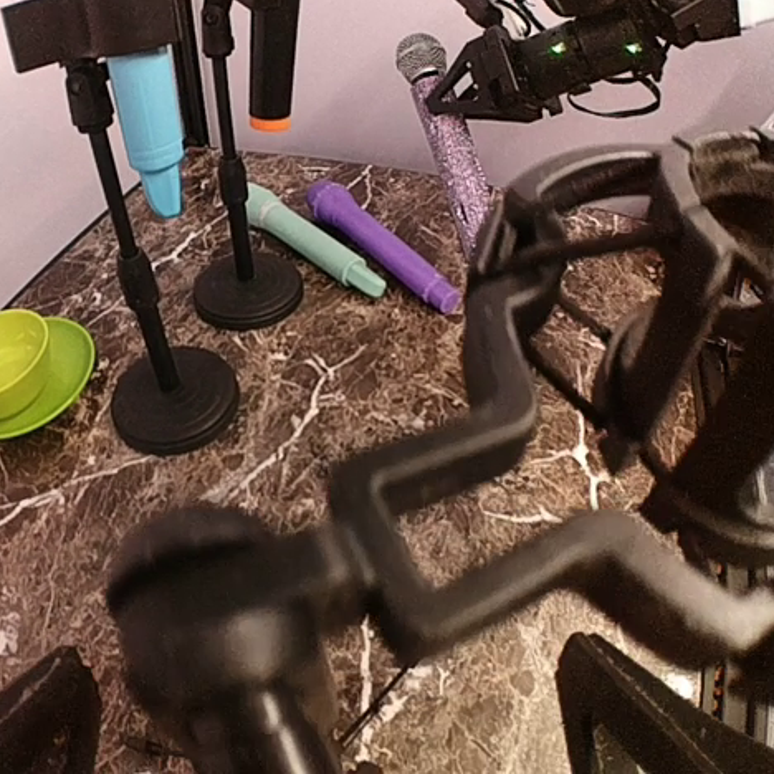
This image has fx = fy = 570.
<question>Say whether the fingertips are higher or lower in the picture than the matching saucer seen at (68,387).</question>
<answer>lower</answer>
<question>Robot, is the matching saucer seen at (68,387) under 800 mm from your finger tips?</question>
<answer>yes</answer>
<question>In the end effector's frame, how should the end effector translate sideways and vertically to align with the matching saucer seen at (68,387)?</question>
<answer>left 224 mm, then down 111 mm</answer>
